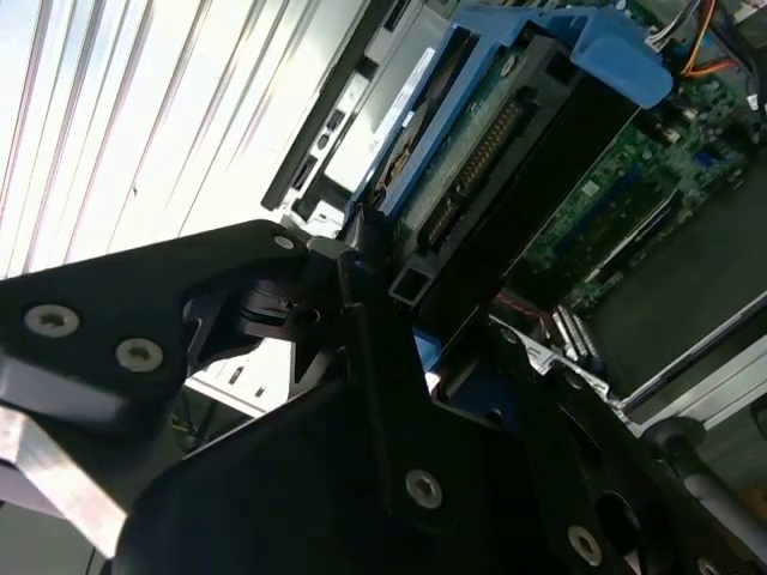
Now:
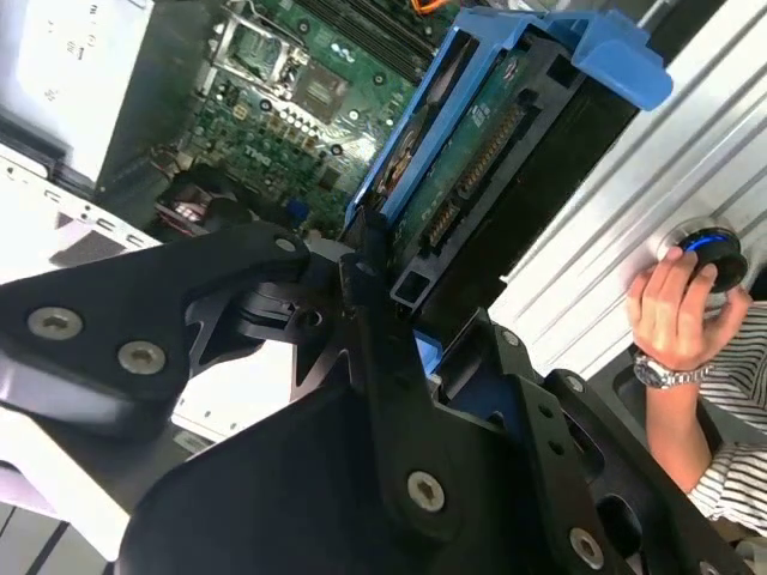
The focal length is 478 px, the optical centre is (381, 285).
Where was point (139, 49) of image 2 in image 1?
hidden
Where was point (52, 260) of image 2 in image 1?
hidden
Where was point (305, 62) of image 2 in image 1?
hidden
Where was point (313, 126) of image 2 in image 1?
hidden
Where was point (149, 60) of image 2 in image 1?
hidden
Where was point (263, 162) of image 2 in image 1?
hidden
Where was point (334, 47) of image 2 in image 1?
hidden
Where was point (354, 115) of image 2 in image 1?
hidden
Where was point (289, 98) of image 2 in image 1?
hidden
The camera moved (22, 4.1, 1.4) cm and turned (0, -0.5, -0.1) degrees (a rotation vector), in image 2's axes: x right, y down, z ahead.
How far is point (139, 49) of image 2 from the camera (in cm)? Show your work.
In image 1: hidden, so can't triangulate
Depth ≈ 28.2 cm
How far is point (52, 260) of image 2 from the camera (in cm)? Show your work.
In image 1: hidden, so can't triangulate
Depth ≈ 38.1 cm
